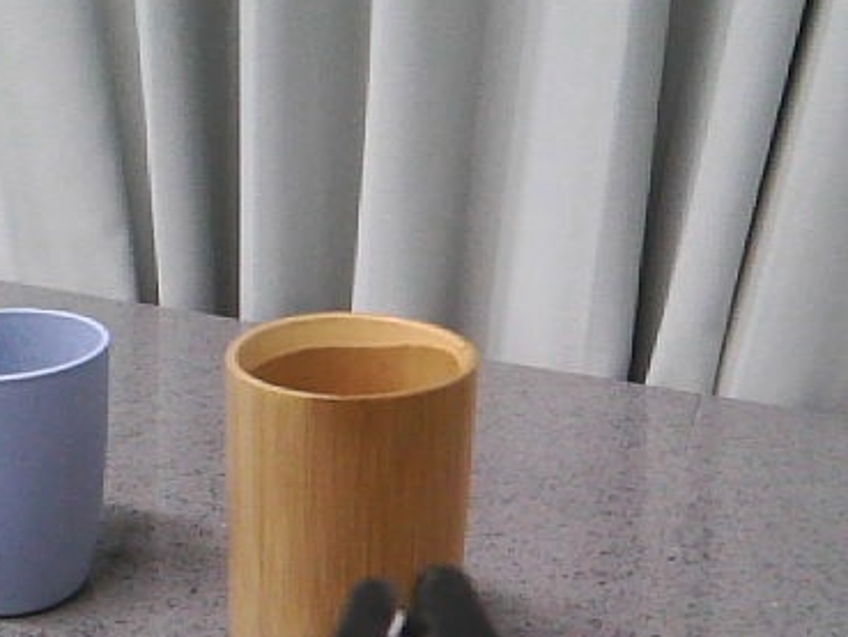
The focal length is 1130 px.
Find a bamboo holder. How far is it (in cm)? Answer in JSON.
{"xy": [350, 410], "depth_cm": 33.0}
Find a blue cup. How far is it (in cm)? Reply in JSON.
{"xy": [3, 428], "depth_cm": 39.8}
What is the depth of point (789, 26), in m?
0.618
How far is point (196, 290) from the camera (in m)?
0.812
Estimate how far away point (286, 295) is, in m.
0.794
